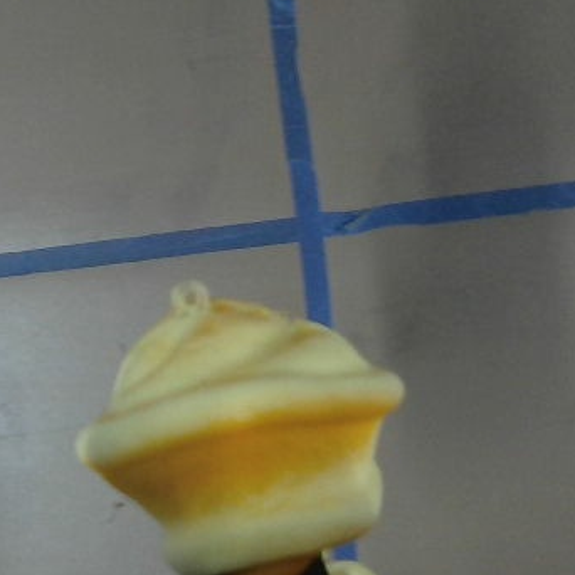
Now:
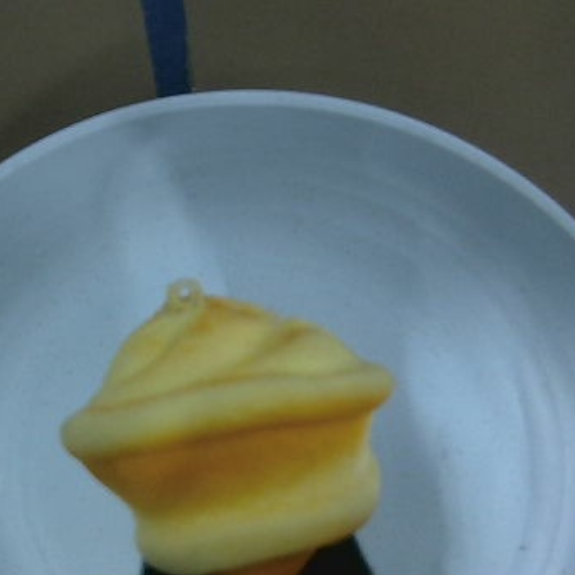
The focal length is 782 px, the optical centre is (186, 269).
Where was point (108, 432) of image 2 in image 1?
moved
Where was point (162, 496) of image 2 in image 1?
moved
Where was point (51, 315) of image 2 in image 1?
out of view
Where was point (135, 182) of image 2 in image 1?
out of view
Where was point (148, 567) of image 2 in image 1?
on the gripper
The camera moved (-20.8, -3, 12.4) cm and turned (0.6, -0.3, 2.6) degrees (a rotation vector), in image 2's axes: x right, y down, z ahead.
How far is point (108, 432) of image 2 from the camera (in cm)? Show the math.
Match in image 1: it moved, so can't triangulate
Depth ≈ 13.4 cm
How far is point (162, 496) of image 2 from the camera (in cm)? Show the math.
Match in image 1: it moved, so can't triangulate
Depth ≈ 13.3 cm
